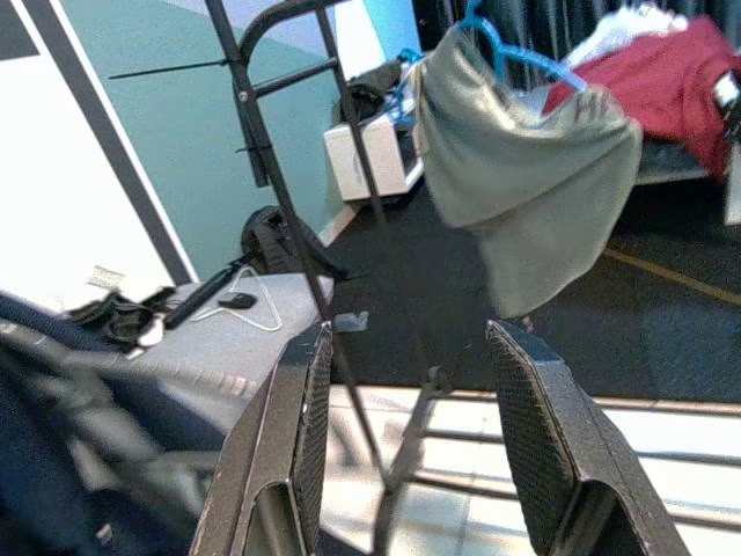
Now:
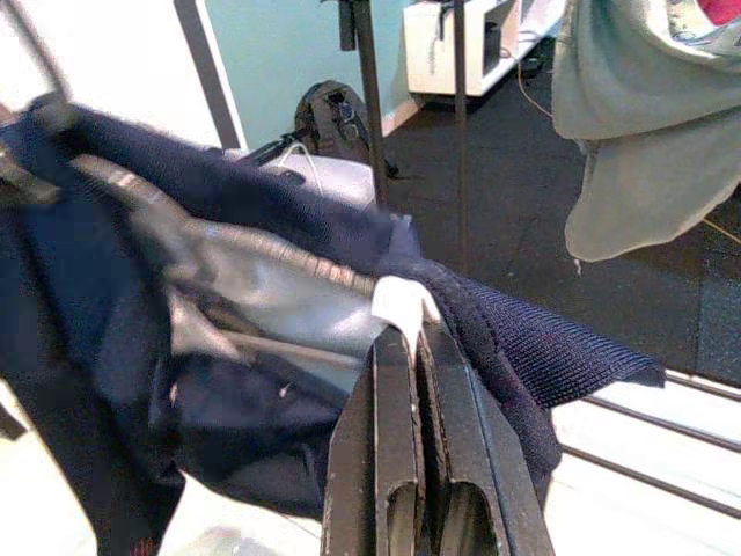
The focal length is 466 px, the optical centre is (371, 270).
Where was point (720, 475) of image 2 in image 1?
[707, 493]
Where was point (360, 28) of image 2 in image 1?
[269, 167]
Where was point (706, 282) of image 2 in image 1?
[644, 313]
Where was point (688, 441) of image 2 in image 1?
[669, 467]
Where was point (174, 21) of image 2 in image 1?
[114, 183]
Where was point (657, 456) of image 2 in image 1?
hidden
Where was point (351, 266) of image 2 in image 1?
moved
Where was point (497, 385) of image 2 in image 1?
on the gripper
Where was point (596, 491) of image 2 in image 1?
hidden
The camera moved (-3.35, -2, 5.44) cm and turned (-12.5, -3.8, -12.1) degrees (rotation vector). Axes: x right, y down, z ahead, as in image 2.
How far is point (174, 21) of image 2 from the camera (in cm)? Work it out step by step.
In image 1: (114, 183)
Lens distortion: small
Corrected for the turn = (114, 183) rotated by (12.5, 3.8, 12.1) degrees = (170, 24)
Shift in x = 170 - 174 = -4 px, too small to triangulate
Estimated depth: about 108.5 cm
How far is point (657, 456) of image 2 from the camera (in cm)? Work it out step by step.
In image 1: hidden, so can't triangulate
Estimated depth: about 81.5 cm
